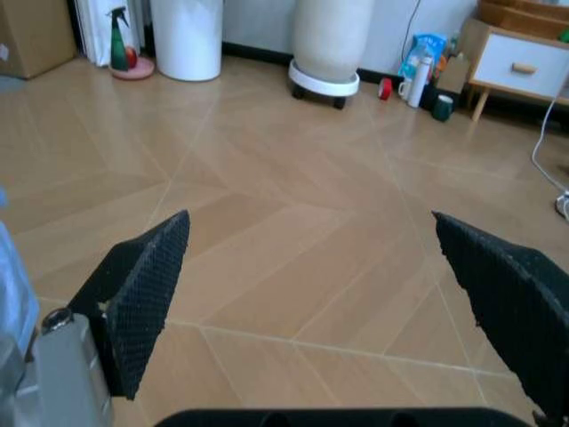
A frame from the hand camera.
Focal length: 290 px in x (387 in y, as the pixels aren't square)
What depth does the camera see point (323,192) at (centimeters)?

102 cm.

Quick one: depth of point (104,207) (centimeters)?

82 cm.

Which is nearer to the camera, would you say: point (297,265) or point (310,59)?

Point (297,265).

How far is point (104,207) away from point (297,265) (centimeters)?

56 cm.

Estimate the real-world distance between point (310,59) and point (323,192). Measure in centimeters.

70 cm.

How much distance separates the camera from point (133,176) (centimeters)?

93 cm.

